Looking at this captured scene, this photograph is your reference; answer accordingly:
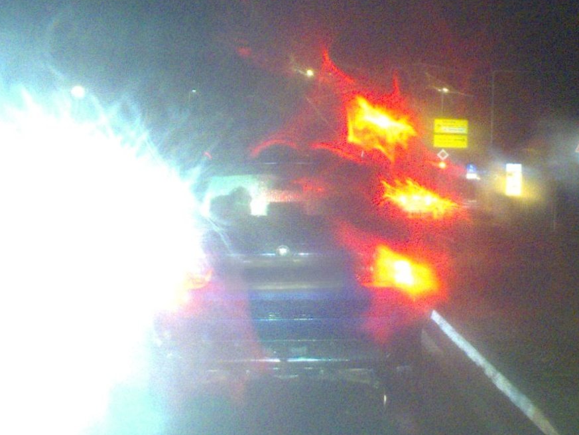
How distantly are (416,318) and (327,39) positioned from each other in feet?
5.80

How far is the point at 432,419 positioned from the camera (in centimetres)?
1377

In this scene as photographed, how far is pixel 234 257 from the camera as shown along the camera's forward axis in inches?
541

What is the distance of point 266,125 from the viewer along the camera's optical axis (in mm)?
13789

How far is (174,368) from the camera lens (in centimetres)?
1375

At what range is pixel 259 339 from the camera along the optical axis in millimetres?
13740

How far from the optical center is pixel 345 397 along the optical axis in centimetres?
1375

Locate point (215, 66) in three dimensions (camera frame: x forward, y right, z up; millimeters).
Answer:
(13765, -446, 904)

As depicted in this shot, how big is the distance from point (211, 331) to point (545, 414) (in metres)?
2.42

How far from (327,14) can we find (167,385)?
243cm

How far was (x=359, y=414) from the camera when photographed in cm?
1370

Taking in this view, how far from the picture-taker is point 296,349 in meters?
13.8

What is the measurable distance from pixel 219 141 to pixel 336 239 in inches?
36.4

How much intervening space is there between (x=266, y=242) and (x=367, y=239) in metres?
0.61

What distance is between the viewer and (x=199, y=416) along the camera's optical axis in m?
13.8

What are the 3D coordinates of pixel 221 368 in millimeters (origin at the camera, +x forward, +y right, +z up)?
(13745, -414, -902)

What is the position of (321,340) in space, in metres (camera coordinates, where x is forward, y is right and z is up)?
(13.76, 0.20, -0.74)

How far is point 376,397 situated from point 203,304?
3.88 feet
